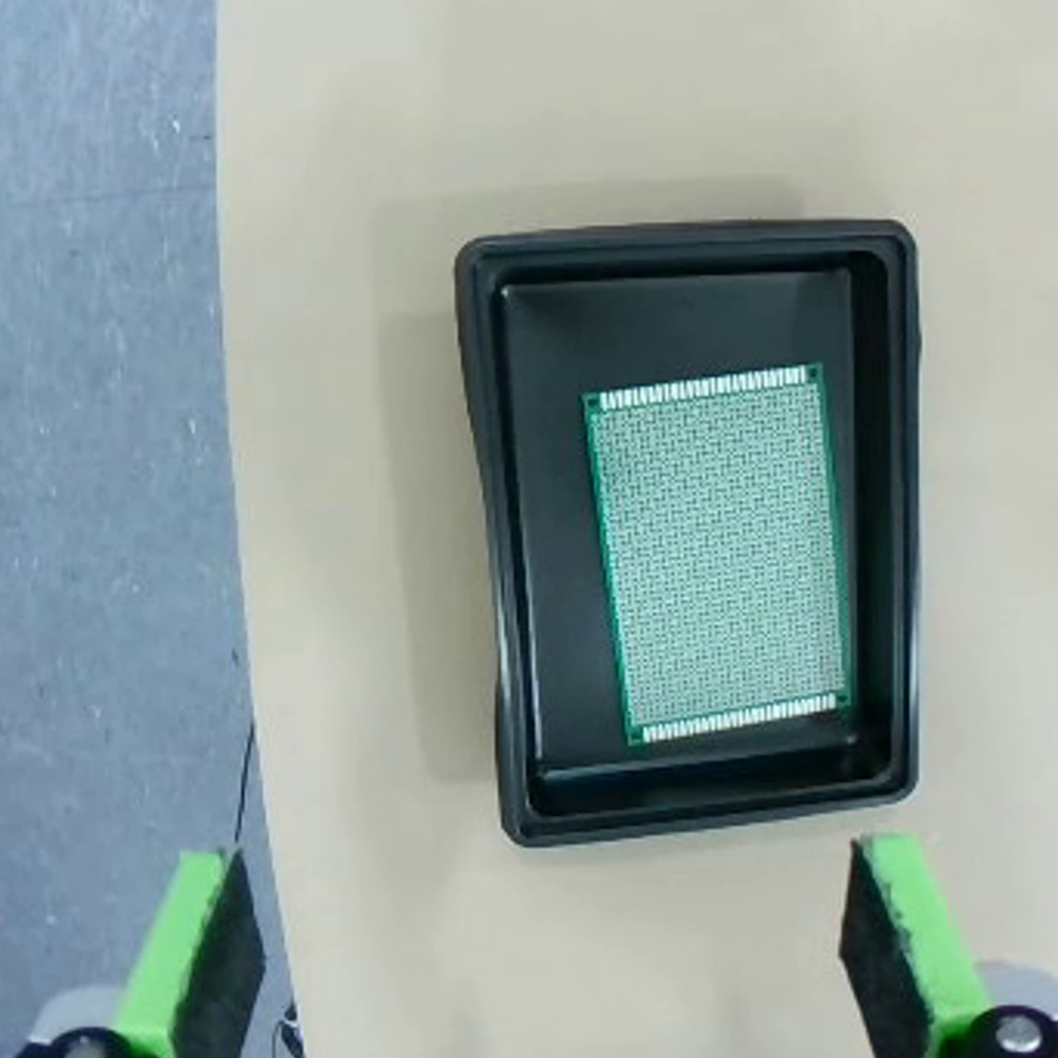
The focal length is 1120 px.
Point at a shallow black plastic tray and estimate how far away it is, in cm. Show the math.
Location: (573, 313)
Edge pixels: (682, 227), (717, 823)
Apparent span = √((717 − 682)² + (823 − 227)²) = 597 px
Real span ≈ 18.8 cm
Distance from the camera = focal length × real span / apparent span = 1120 × 18.8 / 597 = 35.3 cm
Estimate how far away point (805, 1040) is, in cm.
40.4
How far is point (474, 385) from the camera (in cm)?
31.5
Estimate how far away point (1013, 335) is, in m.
0.362
